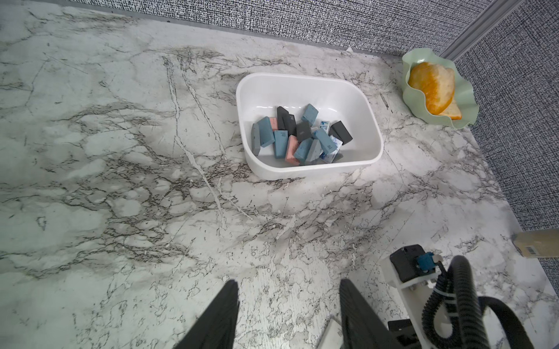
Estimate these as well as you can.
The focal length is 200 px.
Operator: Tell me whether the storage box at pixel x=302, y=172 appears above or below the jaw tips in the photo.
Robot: Above
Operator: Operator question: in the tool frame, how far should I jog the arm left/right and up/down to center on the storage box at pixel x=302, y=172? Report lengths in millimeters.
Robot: Right by 26 mm, down by 35 mm
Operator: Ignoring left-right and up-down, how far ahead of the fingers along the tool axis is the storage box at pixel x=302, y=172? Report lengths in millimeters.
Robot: Roughly 196 mm
